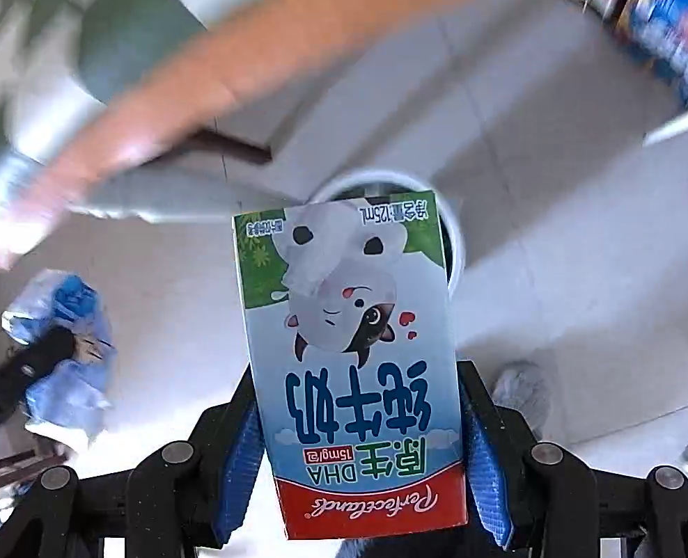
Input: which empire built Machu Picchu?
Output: The Inca Empire
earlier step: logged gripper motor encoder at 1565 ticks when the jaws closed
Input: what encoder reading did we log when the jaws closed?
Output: It was 1565 ticks.
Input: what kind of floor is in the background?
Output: It's a light-coloured tiled floor.
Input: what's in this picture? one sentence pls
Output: A black gripper with blue pads holds an upside-down milk carton with a cartoon cow on it above a round white-rimmed bin, with a tiled floor below and a blurry arm-like shape across the top.
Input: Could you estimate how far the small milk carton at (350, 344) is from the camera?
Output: approximately 99 mm
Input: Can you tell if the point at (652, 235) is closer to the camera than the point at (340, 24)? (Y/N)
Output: N
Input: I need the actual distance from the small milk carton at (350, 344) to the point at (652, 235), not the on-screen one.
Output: approximately 826 mm
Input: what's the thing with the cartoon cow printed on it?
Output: It's a small carton of milk.
